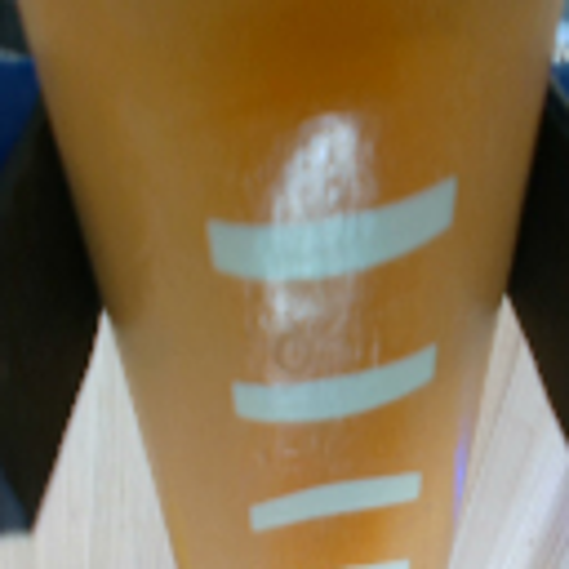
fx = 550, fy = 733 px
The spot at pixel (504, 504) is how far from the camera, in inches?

16.2

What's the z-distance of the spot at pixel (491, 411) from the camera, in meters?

0.379

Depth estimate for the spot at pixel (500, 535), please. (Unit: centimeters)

42.4

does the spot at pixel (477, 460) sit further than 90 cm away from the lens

nope

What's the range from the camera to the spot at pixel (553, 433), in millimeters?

392

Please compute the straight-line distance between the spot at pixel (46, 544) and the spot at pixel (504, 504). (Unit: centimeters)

32.9

